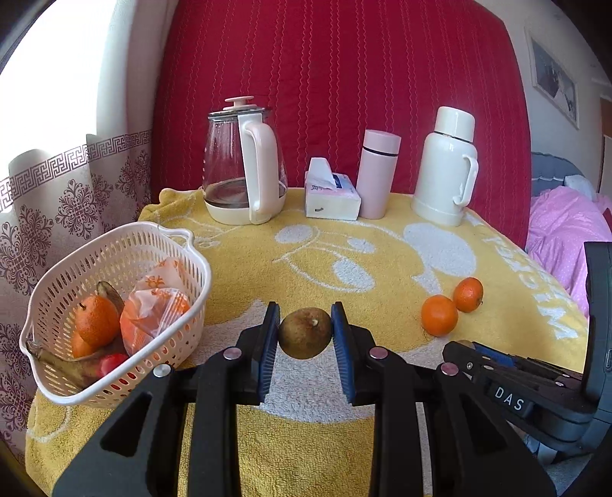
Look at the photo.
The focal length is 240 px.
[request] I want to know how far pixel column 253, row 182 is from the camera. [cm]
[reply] 32.9 cm from the camera.
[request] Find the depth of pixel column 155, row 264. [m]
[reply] Looks like 0.214 m.
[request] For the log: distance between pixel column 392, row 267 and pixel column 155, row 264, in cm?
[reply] Roughly 28.4 cm in a straight line.
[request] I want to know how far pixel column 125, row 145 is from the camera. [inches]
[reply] 19.8 in, roughly.
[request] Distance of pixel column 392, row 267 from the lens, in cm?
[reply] Pixel column 392, row 267 sits about 29.1 cm away.
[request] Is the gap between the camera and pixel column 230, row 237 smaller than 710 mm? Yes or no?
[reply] Yes.
